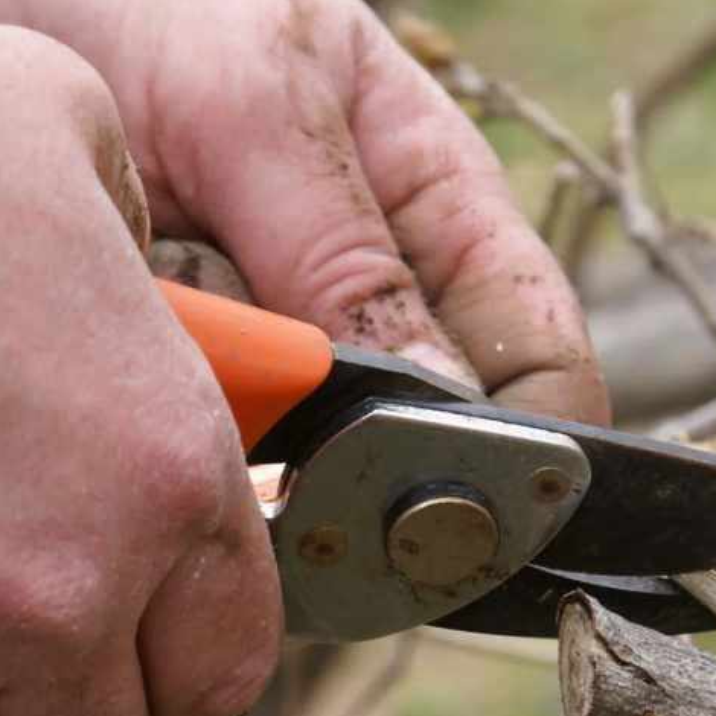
Input: How far from the camera would you say the curved blade located at 683,505 is in cm? Round it.
Output: 48 cm
Input: Need depth of the pruning shears located at 486,494 from the camera. Report lengths in cm. Round it.
Output: 48 cm
Input: Please work out how wide the pivot bolt located at 441,540 is. Report lengths in cm. Round it.
Output: 2 cm
Input: depth of the pivot bolt located at 441,540
Report lengths in cm. Round it.
Output: 48 cm
